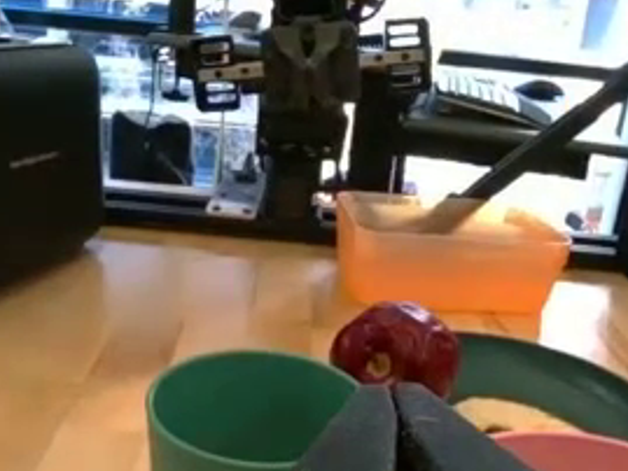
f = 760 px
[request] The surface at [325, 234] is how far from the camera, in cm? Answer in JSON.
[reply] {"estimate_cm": 76.2}
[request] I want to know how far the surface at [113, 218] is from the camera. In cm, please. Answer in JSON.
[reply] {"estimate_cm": 75.2}
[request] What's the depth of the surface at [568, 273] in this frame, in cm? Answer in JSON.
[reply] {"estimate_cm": 75.8}
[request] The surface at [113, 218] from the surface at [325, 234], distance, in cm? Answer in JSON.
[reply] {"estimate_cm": 21.2}
